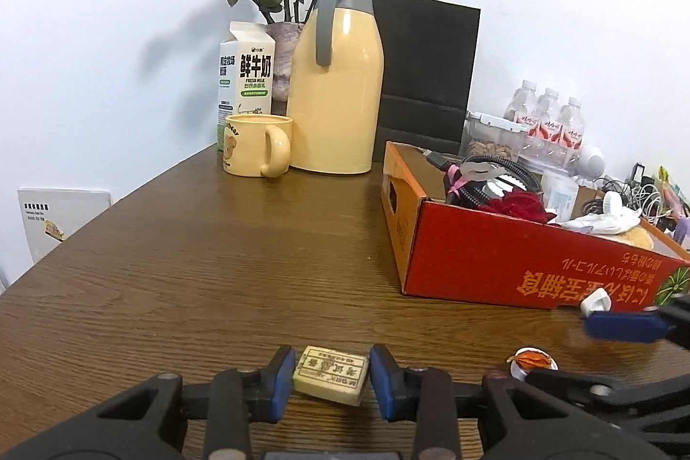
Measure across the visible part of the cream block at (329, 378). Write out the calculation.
Actual size ~ 2.3 cm
Opposite edges: (325, 400), (335, 350)
Size in the image = sqrt((335 - 325)**2 + (400 - 350)**2) = 51 px
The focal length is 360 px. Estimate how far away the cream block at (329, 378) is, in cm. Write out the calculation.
Distance from the camera = focal length * actual size / size in the image = 360 * 2.3 / 51 = 16.2 cm
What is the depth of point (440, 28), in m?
0.51
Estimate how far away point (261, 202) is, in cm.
37.9
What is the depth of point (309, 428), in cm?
14.7
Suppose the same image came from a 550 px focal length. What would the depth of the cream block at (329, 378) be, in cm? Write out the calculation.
Distance from the camera = focal length * actual size / size in the image = 550 * 2.3 / 51 = 24.8 cm
